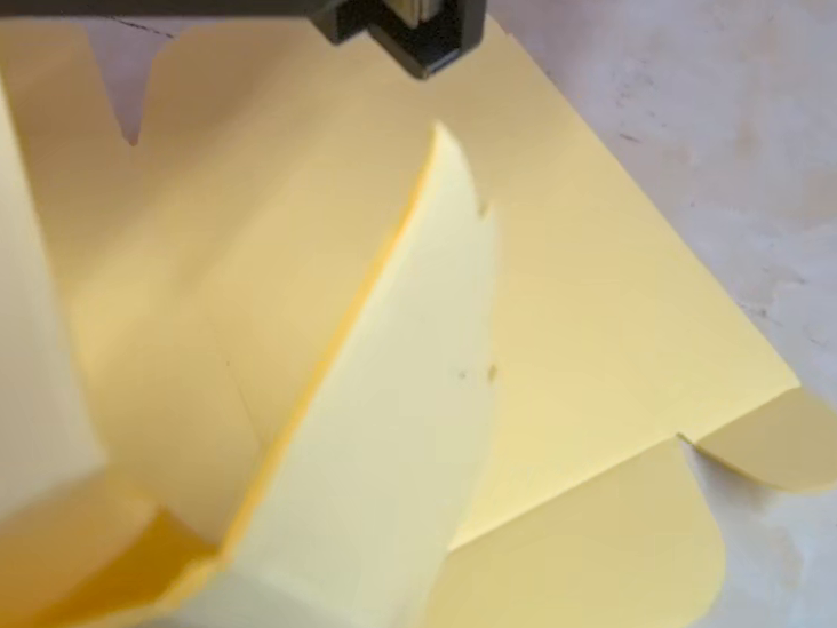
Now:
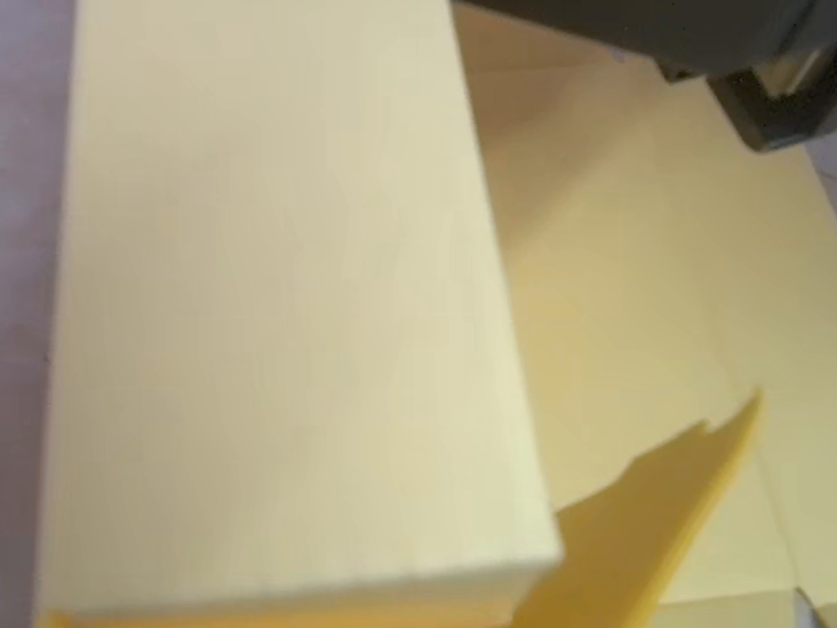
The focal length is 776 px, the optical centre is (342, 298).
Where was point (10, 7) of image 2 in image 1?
out of view
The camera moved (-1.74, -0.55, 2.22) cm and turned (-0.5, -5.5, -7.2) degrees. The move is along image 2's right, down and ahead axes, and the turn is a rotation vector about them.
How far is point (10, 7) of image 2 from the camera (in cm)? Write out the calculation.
In image 1: out of view, so can't triangulate
Depth by eye ≈ 28.6 cm
